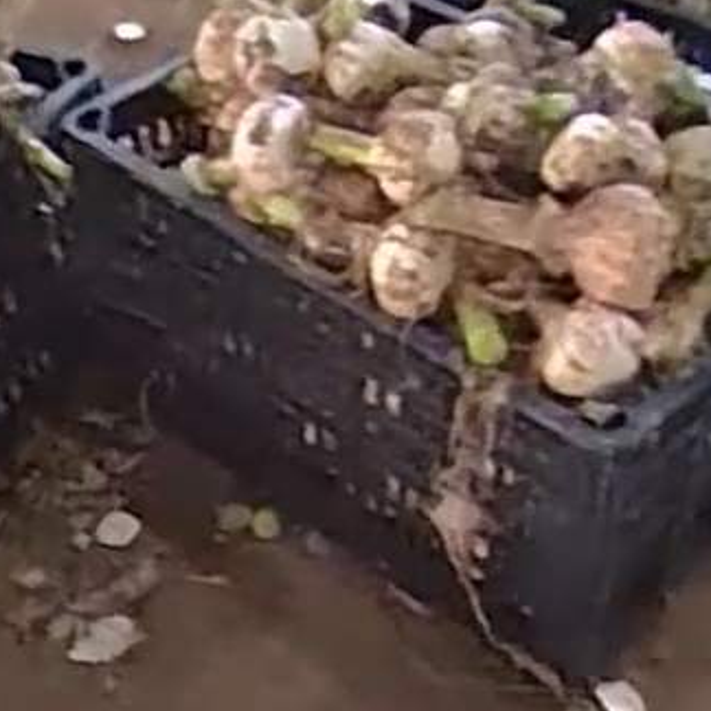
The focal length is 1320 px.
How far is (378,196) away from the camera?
71.3 cm

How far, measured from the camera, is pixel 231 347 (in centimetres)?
87.6

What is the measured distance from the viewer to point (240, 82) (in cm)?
81.6

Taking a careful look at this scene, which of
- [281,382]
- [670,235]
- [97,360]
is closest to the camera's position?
[670,235]

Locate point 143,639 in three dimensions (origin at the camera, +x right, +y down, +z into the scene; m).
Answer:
(-0.134, 0.180, 0.821)

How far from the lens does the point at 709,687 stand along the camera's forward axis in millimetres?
774

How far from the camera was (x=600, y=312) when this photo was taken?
662 millimetres

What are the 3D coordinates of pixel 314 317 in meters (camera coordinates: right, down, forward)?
(-0.024, -0.022, 0.782)

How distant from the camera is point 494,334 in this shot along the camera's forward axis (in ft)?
2.230

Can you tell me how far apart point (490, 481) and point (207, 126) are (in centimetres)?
32.9

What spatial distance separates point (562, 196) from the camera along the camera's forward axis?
2.266 feet

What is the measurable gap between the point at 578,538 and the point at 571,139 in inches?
8.76

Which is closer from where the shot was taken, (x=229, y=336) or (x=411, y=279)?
(x=411, y=279)

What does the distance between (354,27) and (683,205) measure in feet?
0.726

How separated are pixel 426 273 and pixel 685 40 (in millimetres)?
375

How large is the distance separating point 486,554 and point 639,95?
28.0 centimetres

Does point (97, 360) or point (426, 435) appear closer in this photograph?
point (426, 435)

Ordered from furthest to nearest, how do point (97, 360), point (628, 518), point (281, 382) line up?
point (97, 360)
point (281, 382)
point (628, 518)

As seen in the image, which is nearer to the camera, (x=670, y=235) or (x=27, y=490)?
(x=670, y=235)

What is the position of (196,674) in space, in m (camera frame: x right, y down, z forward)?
(-0.099, 0.199, 0.809)

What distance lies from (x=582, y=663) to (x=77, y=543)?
0.357m

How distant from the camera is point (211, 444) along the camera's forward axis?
93.0 cm

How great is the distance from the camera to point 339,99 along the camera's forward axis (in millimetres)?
788
